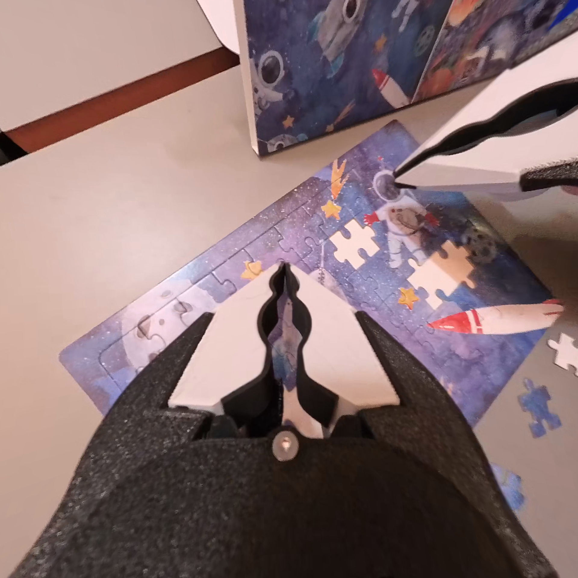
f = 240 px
Q1. What distance separates the surface at (108, 96) from the camera (centimeters)? Tell me briefly.
A1. 17.3 centimeters or so.

Q2. Order the upright blue space-printed cardboard box at (328, 78) and the surface at (399, 497) by distance to the camera: which is closest? Tell me briefly.
A2. The surface at (399, 497), by the look of it.

Q3. I'd like the distance from the camera to the surface at (26, 82). (in centimeters) Tell me briefly.
A3. It's 16.4 centimeters away.

Q4. Figure out whether the beige table at (109, 203) or the surface at (174, 25) is nearer the camera. Tell me briefly.
A4. The beige table at (109, 203), by the look of it.

Q5. Of the two, the surface at (148, 133) and the surface at (458, 575), which is closest to the camera? Tell me briefly.
A5. The surface at (458, 575).

Q6. Less than 10 centimeters between the lens and the surface at (437, 97)?
A6. no

Q7. If you measured straight from the beige table at (109, 203) to the upright blue space-printed cardboard box at (328, 78) with a ruler, what would you get (centimeters)? Tell me briefly.
A7. Just about 16.6 centimeters.

